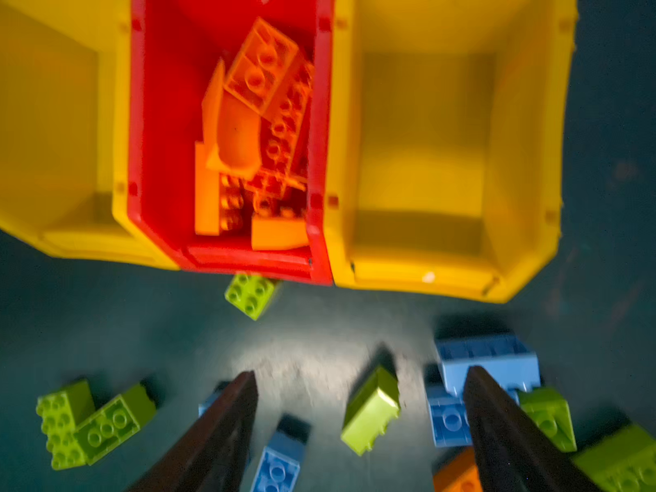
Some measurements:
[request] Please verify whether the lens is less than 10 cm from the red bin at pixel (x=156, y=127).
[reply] Nope
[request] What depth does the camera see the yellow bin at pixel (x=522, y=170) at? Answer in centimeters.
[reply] 14.7 cm
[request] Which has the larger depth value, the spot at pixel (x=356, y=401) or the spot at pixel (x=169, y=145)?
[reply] The spot at pixel (x=356, y=401)
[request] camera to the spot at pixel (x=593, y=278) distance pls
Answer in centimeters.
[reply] 19.5 cm
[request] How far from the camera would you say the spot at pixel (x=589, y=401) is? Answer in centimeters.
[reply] 20.6 cm
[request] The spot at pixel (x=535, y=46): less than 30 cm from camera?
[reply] Yep
